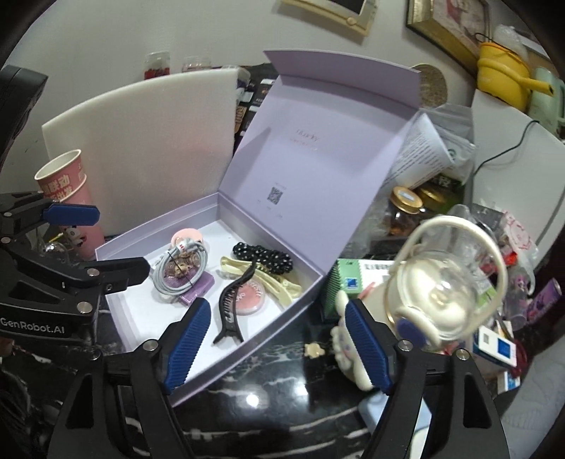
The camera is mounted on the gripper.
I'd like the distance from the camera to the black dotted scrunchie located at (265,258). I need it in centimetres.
about 28 centimetres

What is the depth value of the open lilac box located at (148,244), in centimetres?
about 29 centimetres

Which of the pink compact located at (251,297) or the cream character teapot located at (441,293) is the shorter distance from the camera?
the cream character teapot

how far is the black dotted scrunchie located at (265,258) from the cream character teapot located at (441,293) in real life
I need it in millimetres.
about 211 millimetres

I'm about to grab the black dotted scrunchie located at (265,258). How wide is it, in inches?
about 1 inch

